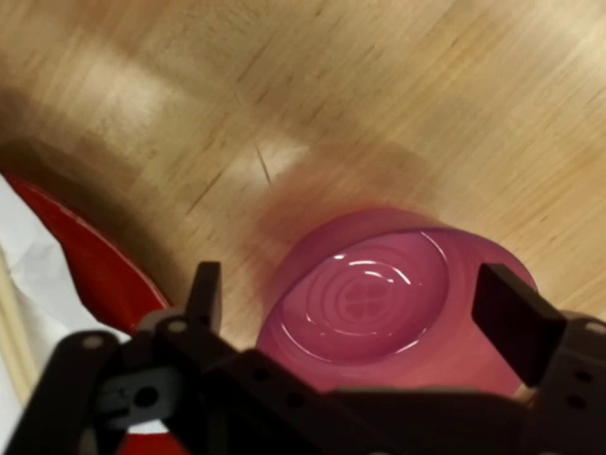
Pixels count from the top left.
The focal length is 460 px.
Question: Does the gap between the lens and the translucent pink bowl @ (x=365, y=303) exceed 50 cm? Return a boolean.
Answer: False

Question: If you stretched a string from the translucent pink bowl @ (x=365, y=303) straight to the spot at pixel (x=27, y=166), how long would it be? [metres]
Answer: 0.161 m.

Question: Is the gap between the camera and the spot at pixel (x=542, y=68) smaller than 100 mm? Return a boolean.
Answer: False

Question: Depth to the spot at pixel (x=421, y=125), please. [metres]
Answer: 0.196 m.

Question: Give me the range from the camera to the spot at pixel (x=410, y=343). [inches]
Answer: 9.7 in.

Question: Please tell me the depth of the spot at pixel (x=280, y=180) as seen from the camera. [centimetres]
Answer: 19.6 cm.

